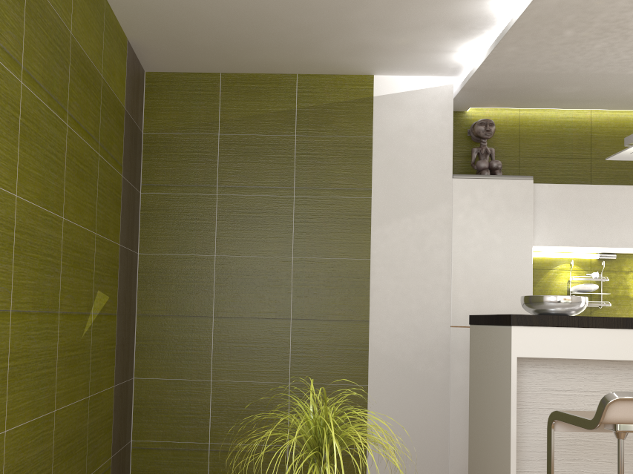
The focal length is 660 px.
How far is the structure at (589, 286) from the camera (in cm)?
474.9
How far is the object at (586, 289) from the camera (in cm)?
471.6
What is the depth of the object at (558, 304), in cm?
334.6
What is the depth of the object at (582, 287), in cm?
471.7
